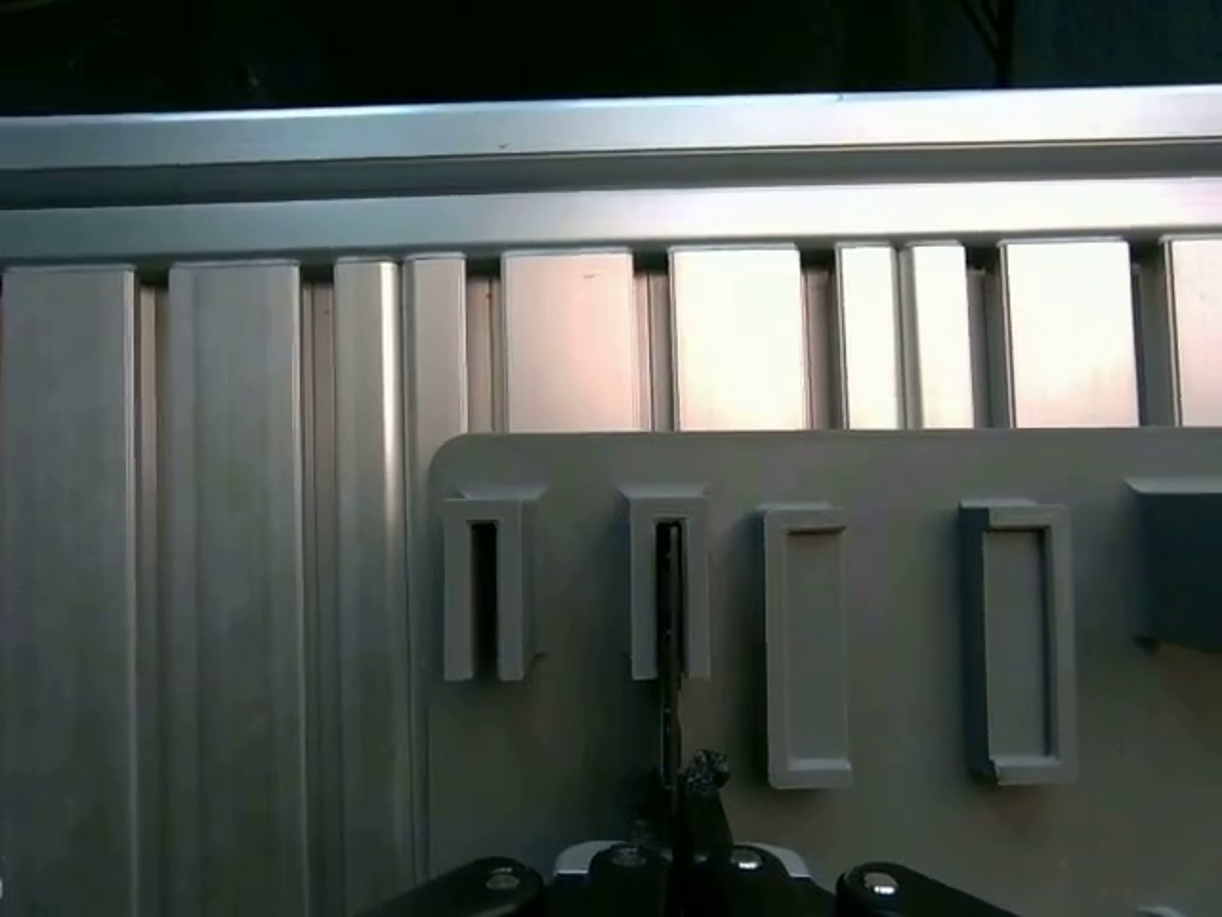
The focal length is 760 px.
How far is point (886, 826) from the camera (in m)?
0.169
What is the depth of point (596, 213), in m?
0.178
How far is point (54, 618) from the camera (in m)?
0.174
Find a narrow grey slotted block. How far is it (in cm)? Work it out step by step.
Pixel: (1020, 725)
Opposite edges: (1015, 502), (1022, 784)
Size in the image = √((1022 − 1015)² + (784 − 502)²) = 282 px
Physical size ≈ 6.0 cm
Depth = focal length × physical size ÷ size in the image = 760 × 6.0 ÷ 282 = 16.2 cm
